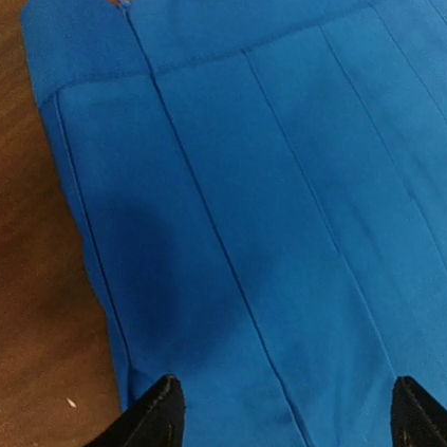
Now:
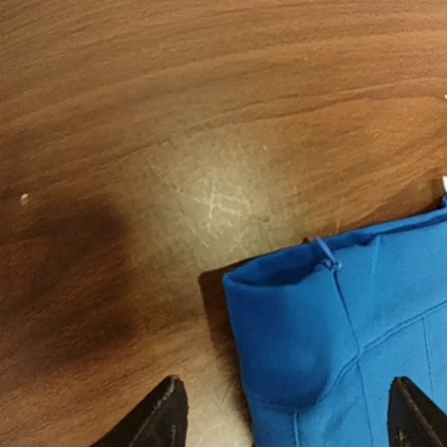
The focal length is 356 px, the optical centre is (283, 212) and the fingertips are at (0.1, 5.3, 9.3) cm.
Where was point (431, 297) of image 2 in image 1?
[253, 32]
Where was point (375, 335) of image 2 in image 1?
[176, 58]
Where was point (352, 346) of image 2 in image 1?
[141, 63]
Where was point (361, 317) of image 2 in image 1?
[156, 43]
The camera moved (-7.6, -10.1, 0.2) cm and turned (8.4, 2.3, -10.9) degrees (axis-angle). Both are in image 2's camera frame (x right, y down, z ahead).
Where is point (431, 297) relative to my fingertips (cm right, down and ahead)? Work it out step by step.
Match in image 1: (253, 32)
Lens distortion: too large to triangulate
Estimated depth: about 15.5 cm
Right of the camera: about 7.0 cm
Down from the camera: about 4.0 cm
From the fingertips = (right, down, depth) - fingertips = (7.0, 4.0, 15.5) - (0.1, 5.3, 9.3) = (6.9, -1.3, 6.2) cm
If I closed now, would that point be between the fingertips? no
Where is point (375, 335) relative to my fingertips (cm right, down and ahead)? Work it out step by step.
Match in image 1: (176, 58)
Lens distortion: too large to triangulate
Estimated depth: about 14.2 cm
Right of the camera: about 3.9 cm
Down from the camera: about 5.2 cm
From the fingertips = (right, down, depth) - fingertips = (3.9, 5.2, 14.2) - (0.1, 5.3, 9.3) = (3.8, -0.1, 4.9) cm
If I closed now, would that point be between the fingertips? no
